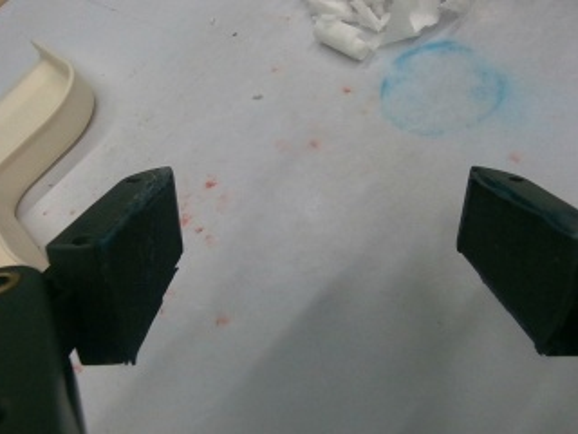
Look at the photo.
closest to cam between the spot at pixel 105,89 and the spot at pixel 199,297?
Answer:
The spot at pixel 199,297.
Tell me: the spot at pixel 289,42 or the spot at pixel 418,234, which is nearer the camera?
Answer:
The spot at pixel 418,234.
What's the range from the camera to the spot at pixel 434,161? Answer in mm.
Answer:
134 mm.
